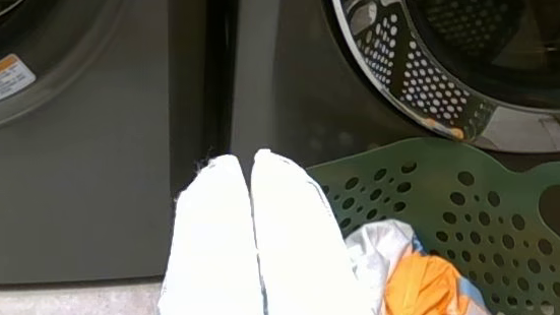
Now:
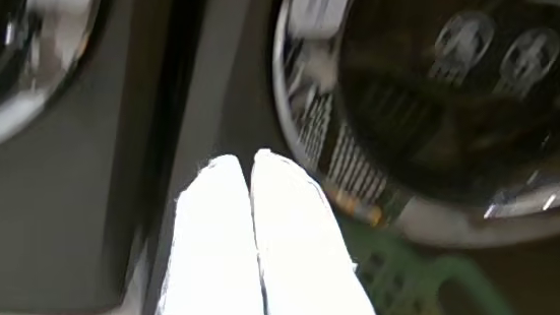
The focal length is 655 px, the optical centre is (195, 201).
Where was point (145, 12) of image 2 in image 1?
out of view
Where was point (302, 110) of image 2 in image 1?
[365, 27]
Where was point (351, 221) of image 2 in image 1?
[433, 136]
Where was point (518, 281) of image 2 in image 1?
out of view
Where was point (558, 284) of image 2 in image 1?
out of view
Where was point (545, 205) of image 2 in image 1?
out of view
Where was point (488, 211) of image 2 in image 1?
out of view
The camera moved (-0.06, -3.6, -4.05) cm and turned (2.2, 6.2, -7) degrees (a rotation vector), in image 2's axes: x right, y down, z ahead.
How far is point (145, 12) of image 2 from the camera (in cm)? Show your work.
Same point in image 1: out of view, so can't triangulate
Depth ≈ 68.3 cm
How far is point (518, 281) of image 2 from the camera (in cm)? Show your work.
Same point in image 1: out of view, so can't triangulate
Depth ≈ 90.0 cm
